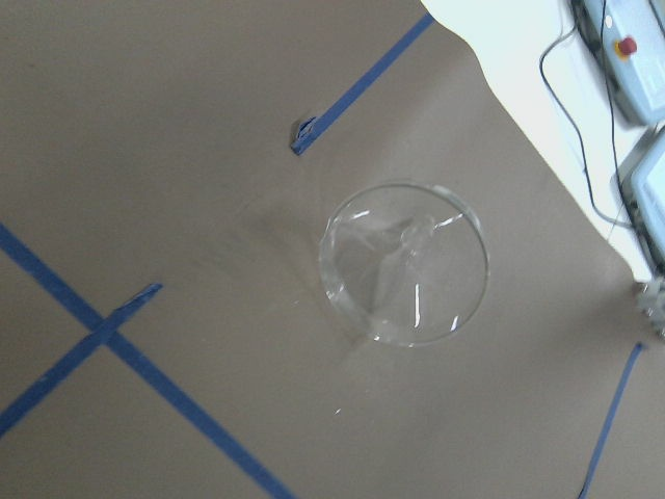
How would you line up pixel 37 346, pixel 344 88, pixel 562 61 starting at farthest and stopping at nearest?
pixel 562 61
pixel 344 88
pixel 37 346

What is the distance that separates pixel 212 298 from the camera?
304mm

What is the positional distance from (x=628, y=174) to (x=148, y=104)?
728 mm

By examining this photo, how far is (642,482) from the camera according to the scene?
1.535ft

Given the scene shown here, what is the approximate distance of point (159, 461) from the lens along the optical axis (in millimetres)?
271

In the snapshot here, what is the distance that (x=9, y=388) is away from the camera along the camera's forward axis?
245mm

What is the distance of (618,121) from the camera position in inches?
30.60

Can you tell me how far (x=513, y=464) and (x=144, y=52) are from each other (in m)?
0.41

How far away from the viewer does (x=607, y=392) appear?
0.47 meters

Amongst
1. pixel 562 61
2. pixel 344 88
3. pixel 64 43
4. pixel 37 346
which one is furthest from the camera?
pixel 562 61

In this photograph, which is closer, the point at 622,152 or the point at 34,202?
the point at 34,202

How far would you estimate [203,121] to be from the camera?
0.33m

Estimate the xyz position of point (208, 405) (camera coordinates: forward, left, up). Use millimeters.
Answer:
(290, 75, -93)

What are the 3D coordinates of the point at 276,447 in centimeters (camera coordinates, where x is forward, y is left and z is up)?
(30.4, 3.5, -12.4)

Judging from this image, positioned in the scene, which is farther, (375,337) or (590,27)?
(590,27)

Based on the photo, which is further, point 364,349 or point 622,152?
point 622,152

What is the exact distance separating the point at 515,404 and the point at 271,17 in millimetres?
372

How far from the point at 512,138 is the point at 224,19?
0.29 metres

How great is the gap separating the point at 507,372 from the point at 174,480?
0.28 m

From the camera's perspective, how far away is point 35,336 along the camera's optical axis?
25.5cm

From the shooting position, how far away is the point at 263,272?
32.4cm

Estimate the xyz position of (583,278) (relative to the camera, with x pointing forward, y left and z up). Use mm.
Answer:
(483, -251, -27)

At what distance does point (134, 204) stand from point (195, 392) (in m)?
0.12
